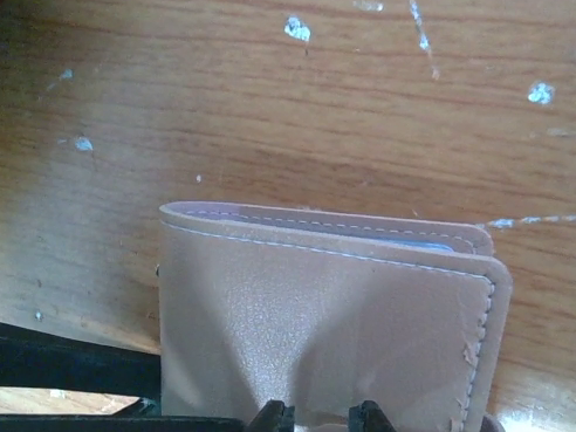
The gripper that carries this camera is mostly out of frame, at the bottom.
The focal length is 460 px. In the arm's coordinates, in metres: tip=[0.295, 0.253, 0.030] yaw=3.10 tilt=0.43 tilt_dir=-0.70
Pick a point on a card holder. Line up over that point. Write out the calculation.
Card holder: at (320, 312)
Going straight down, the gripper lands at: (325, 419)
Error right in the image ≈ -0.002 m
Error up in the image ≈ 0.024 m
Image right, in the arm's axes = (cos(yaw), sin(yaw)) = (cos(3.10), sin(3.10)) = (-0.999, 0.042)
Image up, in the arm's axes = (-sin(yaw), cos(yaw)) = (-0.042, -0.999)
Move = error right × image right + error up × image up = -0.002 × (-0.999, 0.042) + 0.024 × (-0.042, -0.999) = (0.001, -0.024) m
Target = tip + move = (0.295, 0.253) + (0.001, -0.024) = (0.296, 0.229) m
Length of the move = √(0.001² + (-0.024)²) = 0.024 m
Lined up before moving (within 0.02 m)? 0.024 ≥ 0.02, so no
